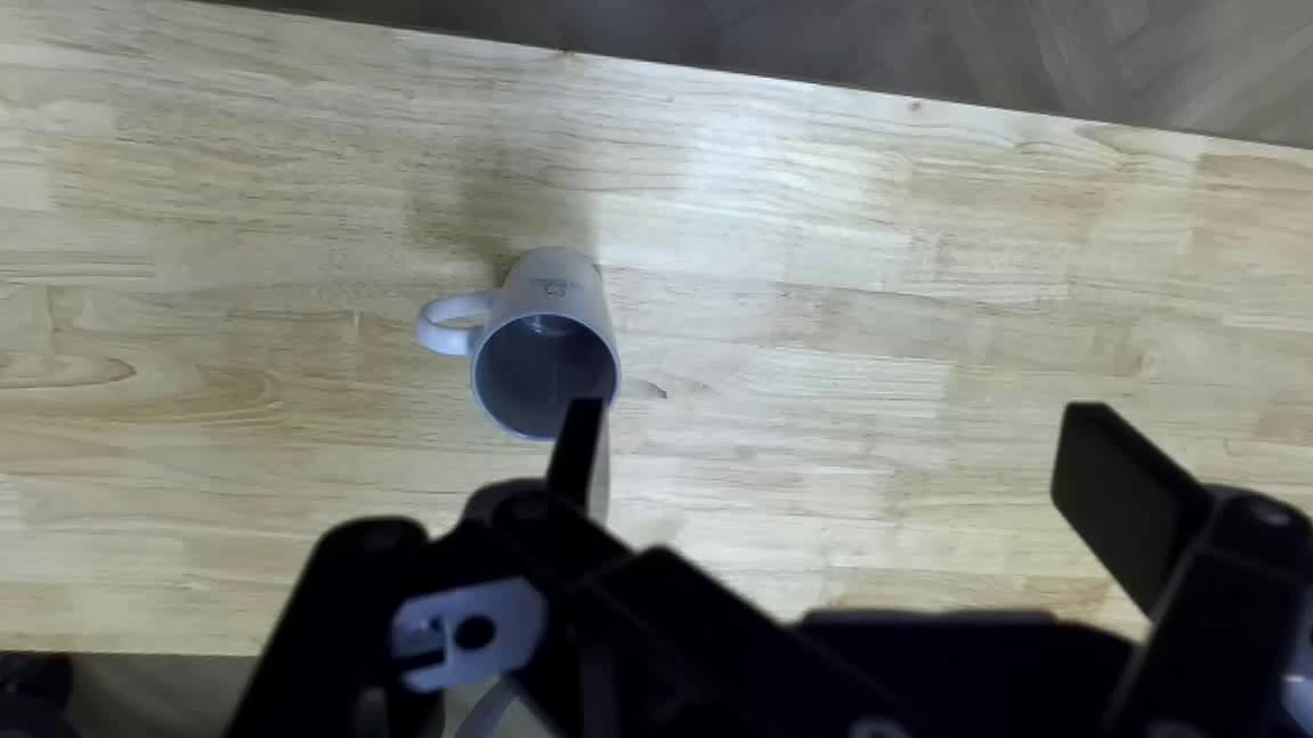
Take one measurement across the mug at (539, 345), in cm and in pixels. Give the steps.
Real size: about 8.8 cm
Edges: (472, 381), (609, 309)
Apparent size = sqrt((609 - 472)^2 + (381 - 309)^2) = 155 px
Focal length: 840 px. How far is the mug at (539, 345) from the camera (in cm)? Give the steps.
Depth = focal length * real size / apparent size = 840 * 8.8 / 155 = 47.7 cm
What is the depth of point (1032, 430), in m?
0.680
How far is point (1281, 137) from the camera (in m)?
1.392
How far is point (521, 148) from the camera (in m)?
0.543
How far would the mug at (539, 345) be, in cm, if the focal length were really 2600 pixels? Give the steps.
Depth = focal length * real size / apparent size = 2600 * 8.8 / 155 = 147.6 cm
